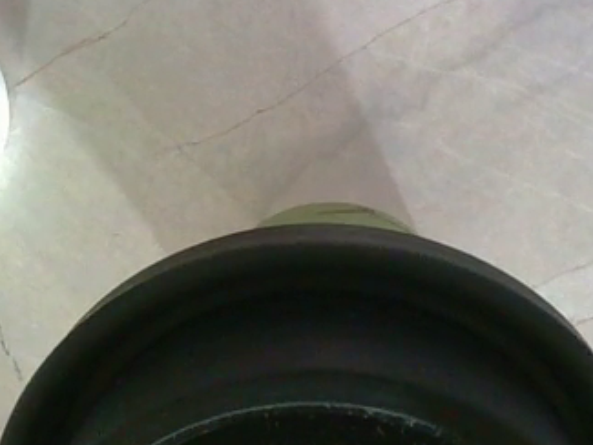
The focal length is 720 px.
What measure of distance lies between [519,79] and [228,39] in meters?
0.073

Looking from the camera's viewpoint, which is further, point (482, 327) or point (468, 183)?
point (468, 183)

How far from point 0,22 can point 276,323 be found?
139 mm

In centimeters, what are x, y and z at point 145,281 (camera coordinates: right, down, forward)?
(-2.0, 0.8, 9.4)

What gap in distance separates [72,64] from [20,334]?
76 mm

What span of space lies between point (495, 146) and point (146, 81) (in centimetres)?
9.0

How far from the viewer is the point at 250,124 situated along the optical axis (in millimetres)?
188

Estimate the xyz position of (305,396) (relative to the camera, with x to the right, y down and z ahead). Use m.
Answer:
(0.001, 0.018, 0.074)

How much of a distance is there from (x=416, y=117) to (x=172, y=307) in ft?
0.358

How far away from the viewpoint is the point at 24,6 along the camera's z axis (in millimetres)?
186

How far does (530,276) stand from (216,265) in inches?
4.82

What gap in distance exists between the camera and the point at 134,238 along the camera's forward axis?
0.196 meters

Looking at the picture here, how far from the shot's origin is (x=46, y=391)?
9.5 centimetres

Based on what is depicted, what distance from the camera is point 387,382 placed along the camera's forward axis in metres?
0.075

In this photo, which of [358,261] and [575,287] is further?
[575,287]

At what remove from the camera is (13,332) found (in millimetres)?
203

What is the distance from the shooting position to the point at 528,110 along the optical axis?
0.602ft

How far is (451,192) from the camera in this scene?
7.42 inches

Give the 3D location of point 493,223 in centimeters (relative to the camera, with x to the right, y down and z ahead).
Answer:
(5.2, 0.0, 18.9)

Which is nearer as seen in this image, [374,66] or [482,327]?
[482,327]

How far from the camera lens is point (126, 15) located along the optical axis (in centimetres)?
18.5
